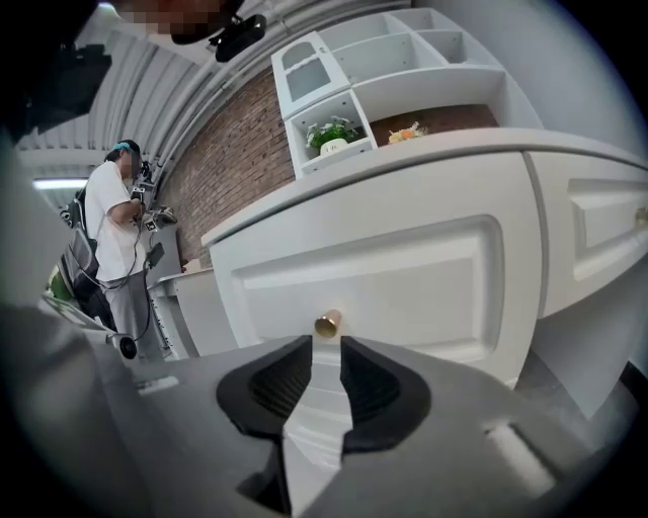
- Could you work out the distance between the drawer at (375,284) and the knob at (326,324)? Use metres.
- 0.051 m
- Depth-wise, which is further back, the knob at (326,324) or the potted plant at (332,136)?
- The potted plant
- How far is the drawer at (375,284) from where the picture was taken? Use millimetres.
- 116 mm
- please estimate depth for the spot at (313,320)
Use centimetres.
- 14.4 cm
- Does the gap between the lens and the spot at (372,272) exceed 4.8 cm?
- Yes
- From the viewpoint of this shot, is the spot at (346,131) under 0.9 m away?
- Yes
